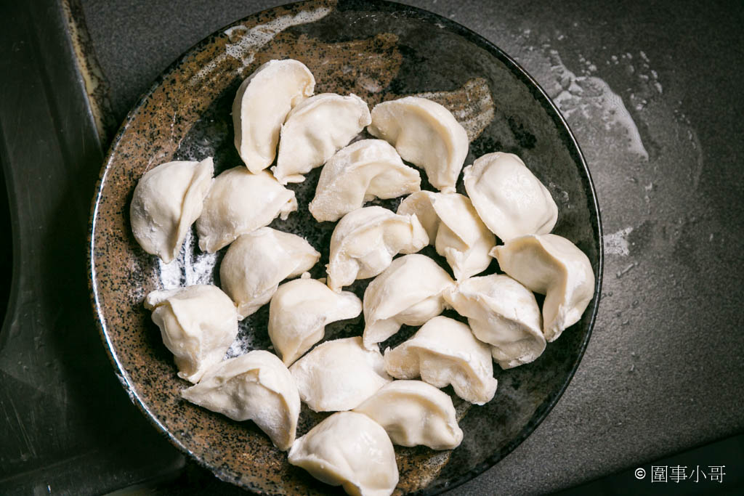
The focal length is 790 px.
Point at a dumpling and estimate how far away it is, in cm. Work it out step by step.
Pixel: (252, 394)
Opposite edges: (205, 375), (298, 413)
Size in the image = √((298 − 205)² + (413 − 375)²) = 100 px
Actual size ≈ 5.3 cm
Distance from the camera = focal length × actual size / size in the image = 790 × 5.3 / 100 = 41.9 cm
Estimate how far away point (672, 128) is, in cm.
48.5
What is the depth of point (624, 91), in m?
0.484
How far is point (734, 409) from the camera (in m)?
0.483
